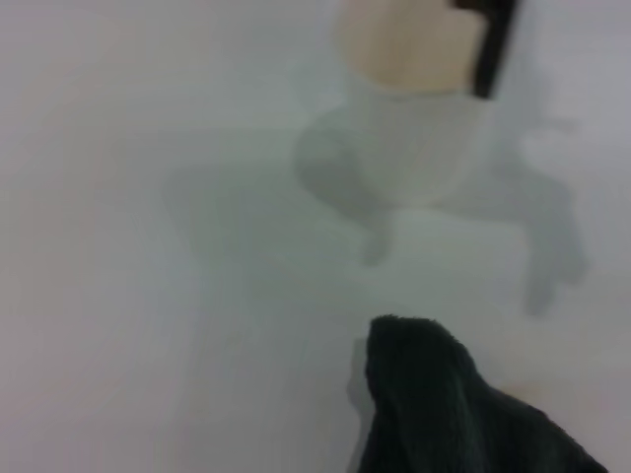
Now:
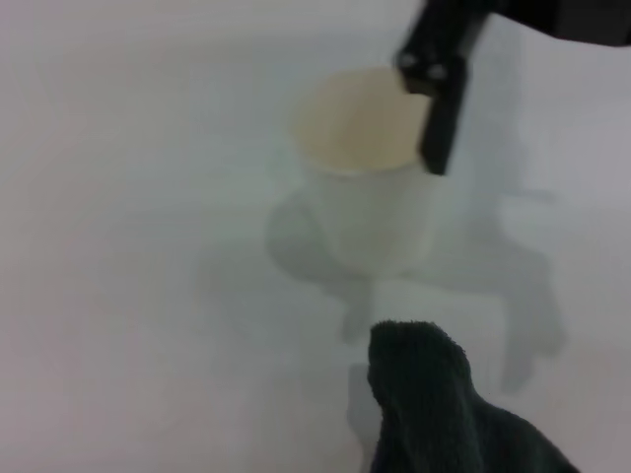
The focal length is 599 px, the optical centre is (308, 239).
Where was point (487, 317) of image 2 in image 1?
[512, 249]
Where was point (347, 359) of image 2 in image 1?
[371, 287]
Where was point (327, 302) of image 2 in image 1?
[350, 230]
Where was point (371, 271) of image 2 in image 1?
[394, 200]
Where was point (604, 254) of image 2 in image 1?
[629, 189]
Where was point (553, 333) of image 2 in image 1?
[577, 266]
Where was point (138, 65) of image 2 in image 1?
out of view
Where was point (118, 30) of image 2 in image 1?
out of view
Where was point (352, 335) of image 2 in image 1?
[376, 264]
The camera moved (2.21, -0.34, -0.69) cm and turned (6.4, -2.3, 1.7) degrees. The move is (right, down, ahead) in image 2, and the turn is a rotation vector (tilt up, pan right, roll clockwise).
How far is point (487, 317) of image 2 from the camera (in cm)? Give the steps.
In image 1: (512, 249)
Lens distortion: small
With the camera's turn undone = (512, 249) rotated by (-6.4, 2.3, -1.7) degrees = (542, 310)
Shift in x = 542 - 487 = 55 px
Pixels from centre = 542 - 308 = 234 px
Depth = (focal length * move right - pixels from centre * move ahead) / shift = (599 * 2.21 - 234 * (-0.69)) / 55 = (1323.79 - (-161.46)) / 55 = 1485.25 / 55 = 27.0 cm
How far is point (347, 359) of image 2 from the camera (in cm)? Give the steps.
In image 1: (371, 287)
Lens distortion: small
With the camera's turn undone = (371, 287) rotated by (-6.4, 2.3, -1.7) degrees = (399, 353)
Shift in x = 399 - 347 = 52 px
Pixels from centre = 399 - 308 = 91 px
Depth = (focal length * move right - pixels from centre * move ahead) / shift = (599 * 2.21 - 91 * (-0.69)) / 52 = (1323.79 - (-62.79)) / 52 = 1386.58 / 52 = 26.7 cm
